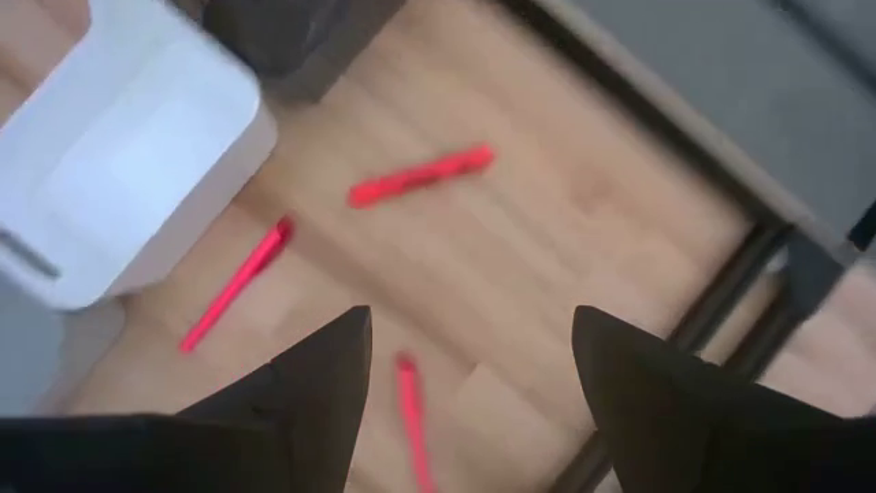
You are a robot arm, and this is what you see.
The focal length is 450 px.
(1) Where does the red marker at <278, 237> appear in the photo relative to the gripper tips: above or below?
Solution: The red marker at <278, 237> appears above the gripper tips in the photo.
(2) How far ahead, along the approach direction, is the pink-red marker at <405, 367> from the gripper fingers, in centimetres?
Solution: That'd be 21.8 cm.
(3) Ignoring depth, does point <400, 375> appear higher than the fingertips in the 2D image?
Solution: No.
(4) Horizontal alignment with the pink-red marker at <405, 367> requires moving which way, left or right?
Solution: Left, judging by the image.
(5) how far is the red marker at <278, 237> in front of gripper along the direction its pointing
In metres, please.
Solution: 0.246 m forward.
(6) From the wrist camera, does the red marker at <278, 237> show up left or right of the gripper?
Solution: Left.
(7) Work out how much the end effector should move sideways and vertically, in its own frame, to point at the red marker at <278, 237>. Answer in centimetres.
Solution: The gripper should go 13.9 cm left and 6.2 cm down.
